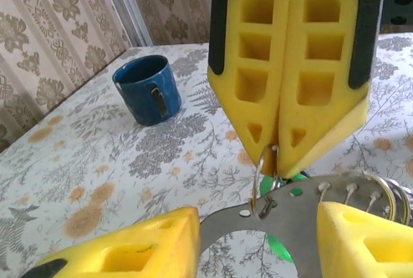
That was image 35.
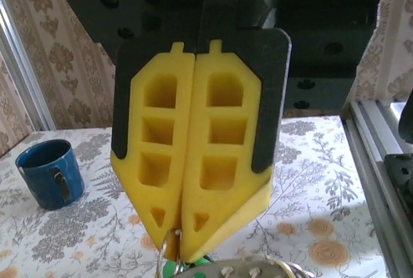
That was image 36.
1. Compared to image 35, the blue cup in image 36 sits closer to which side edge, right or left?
left
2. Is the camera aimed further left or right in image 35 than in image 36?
left
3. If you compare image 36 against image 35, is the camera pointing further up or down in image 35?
down
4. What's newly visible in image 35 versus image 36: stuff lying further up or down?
down
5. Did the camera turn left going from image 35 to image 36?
no
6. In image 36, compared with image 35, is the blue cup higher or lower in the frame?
lower
